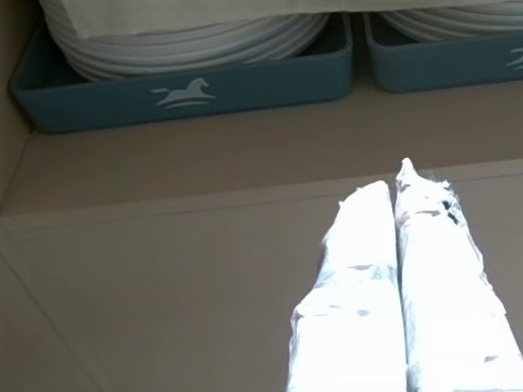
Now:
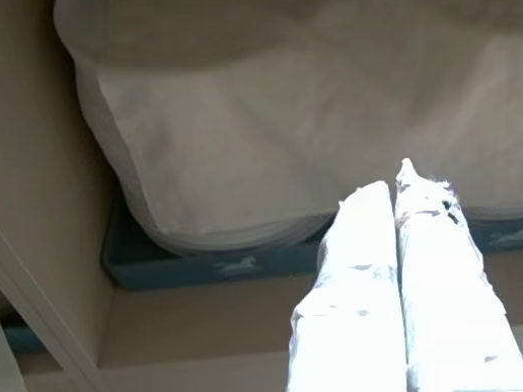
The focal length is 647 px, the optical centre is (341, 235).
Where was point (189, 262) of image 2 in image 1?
[121, 88]
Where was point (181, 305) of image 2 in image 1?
[113, 146]
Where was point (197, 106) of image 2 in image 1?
out of view
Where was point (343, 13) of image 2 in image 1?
out of view
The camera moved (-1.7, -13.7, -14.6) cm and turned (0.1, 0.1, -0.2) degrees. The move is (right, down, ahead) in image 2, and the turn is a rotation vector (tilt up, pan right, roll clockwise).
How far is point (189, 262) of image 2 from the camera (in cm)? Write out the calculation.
Same point in image 1: (121, 88)
Lens distortion: small
Corrected for the turn = (121, 88) rotated by (-0.1, -0.1, 0.2) degrees = (120, 88)
Shift in y = 88 - 262 = -174 px
Pixels from centre = 88 - 235 = -147 px
Depth = (focal length * move down - pixels from centre * move ahead) / shift = (647 * (-13.7) - (-147) * (-14.6)) / (-174) = (-8863.9 - 2146.2) / (-174) = -11010.1 / (-174) = 63.3 cm
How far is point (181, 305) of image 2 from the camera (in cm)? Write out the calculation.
Same point in image 1: (113, 146)
Lens distortion: small
Corrected for the turn = (113, 146) rotated by (-0.1, -0.1, 0.2) degrees = (112, 146)
Shift in y = 146 - 305 = -159 px
Pixels from centre = 146 - 235 = -89 px
Depth = (focal length * move down - pixels from centre * move ahead) / shift = (647 * (-13.7) - (-89) * (-14.6)) / (-159) = (-8863.9 - 1299.4) / (-159) = -10163.3 / (-159) = 63.9 cm
